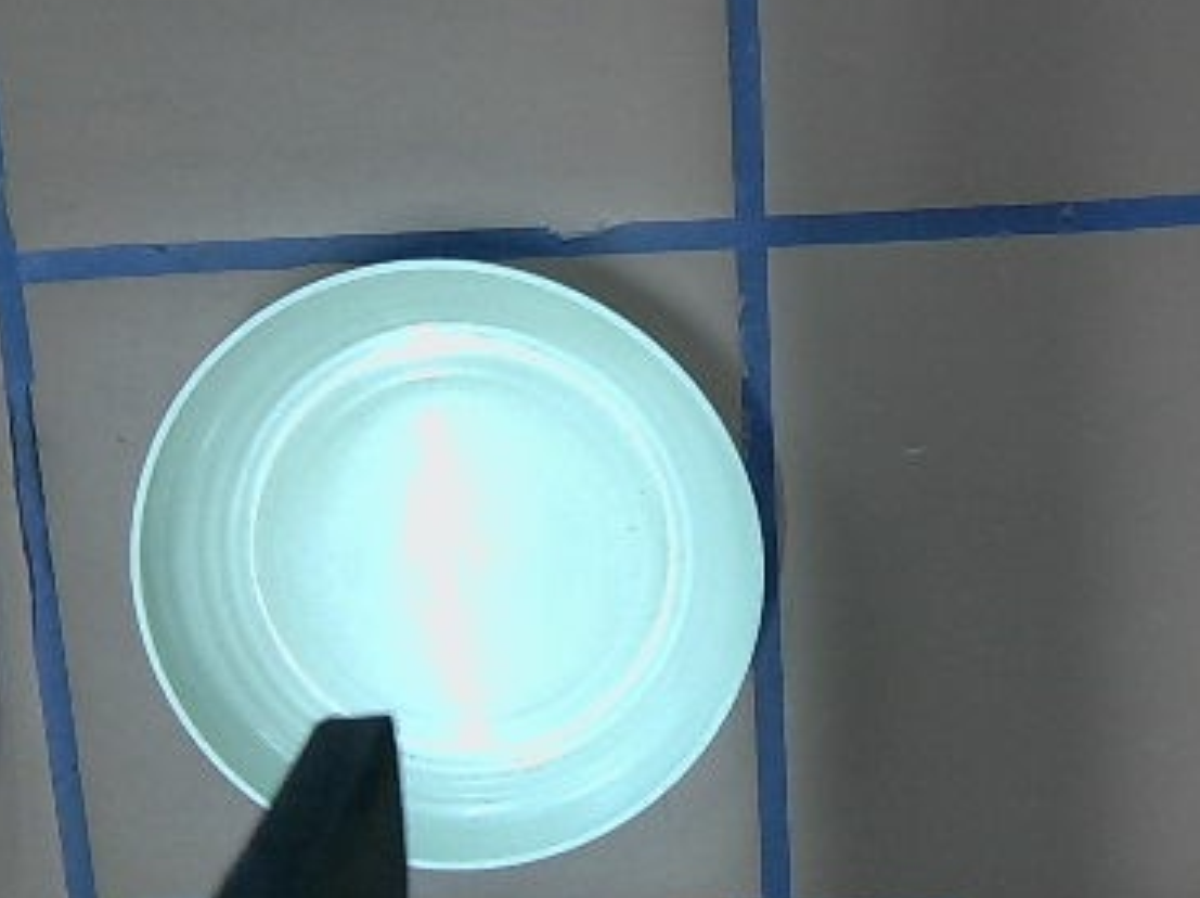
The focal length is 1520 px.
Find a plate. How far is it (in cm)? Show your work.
Pixel: (447, 505)
Edge pixels: (153, 441), (743, 675)
Span in the image = sqrt((743 - 153)^2 + (675 - 441)^2) = 635 px
True span ≈ 19.9 cm
Depth = focal length * true span / span in the image = 1520 * 19.9 / 635 = 47.6 cm
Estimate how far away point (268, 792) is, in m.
0.490
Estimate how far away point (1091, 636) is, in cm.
50.7
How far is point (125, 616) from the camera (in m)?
0.504
